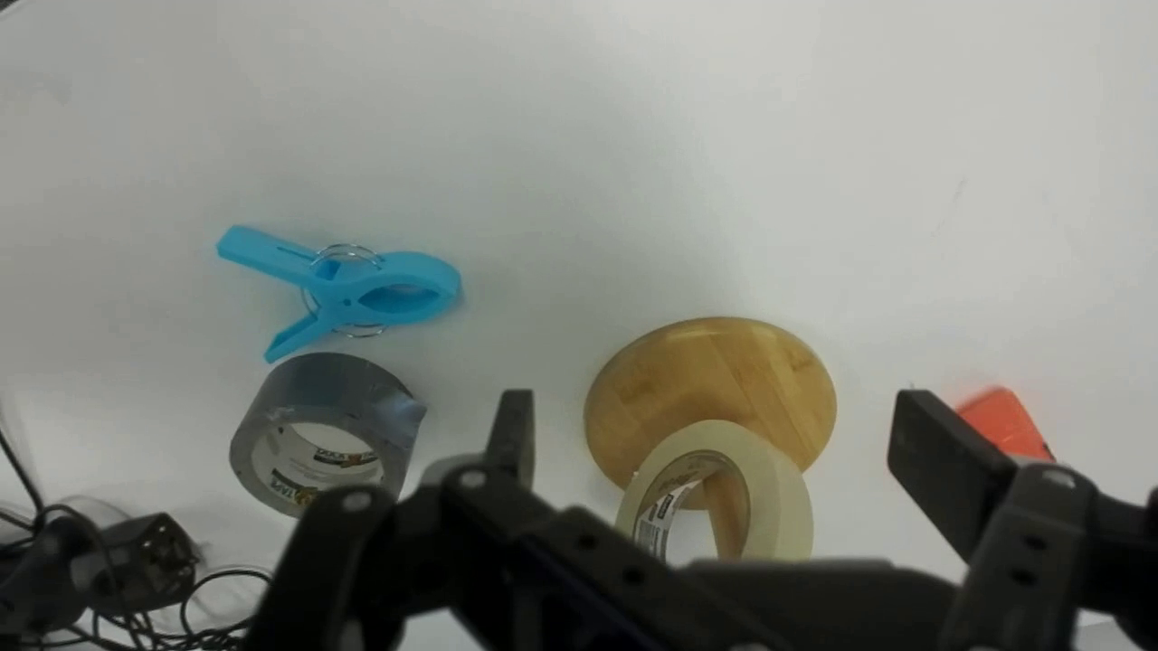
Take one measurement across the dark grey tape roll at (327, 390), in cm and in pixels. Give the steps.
Real span ≈ 9.6 cm
Edges: (248, 411), (407, 464)
Span in pixels = √((407 − 248)² + (464 − 411)²) = 168 px
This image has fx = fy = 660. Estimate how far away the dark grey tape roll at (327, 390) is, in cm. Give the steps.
Depth = focal length × real span ÷ span in pixels = 660 × 9.6 ÷ 168 = 37.7 cm
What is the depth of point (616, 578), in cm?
8.5
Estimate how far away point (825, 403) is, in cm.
42.7
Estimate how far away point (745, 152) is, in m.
0.346
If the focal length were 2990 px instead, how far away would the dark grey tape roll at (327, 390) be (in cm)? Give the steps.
Depth = focal length × real span ÷ span in pixels = 2990 × 9.6 ÷ 168 = 170.9 cm
